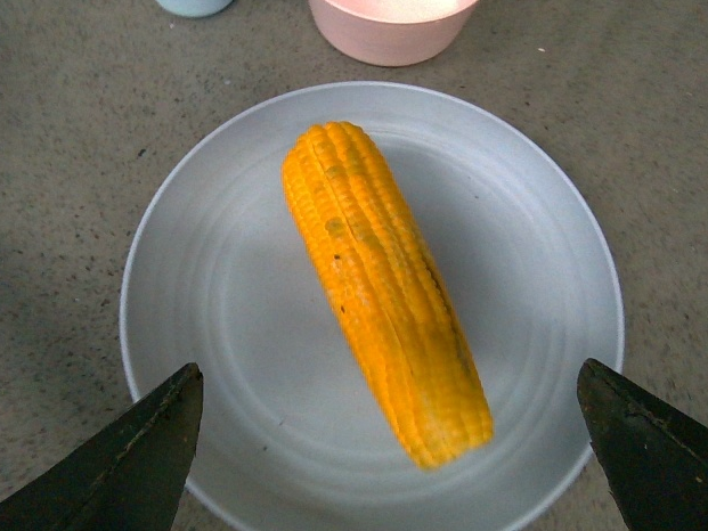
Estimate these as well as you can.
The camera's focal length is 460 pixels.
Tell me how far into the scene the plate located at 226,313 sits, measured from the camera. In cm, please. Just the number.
21.5
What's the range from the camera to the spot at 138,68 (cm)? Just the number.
27.4
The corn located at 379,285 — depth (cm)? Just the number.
17.9
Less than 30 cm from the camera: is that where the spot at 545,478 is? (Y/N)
Y.
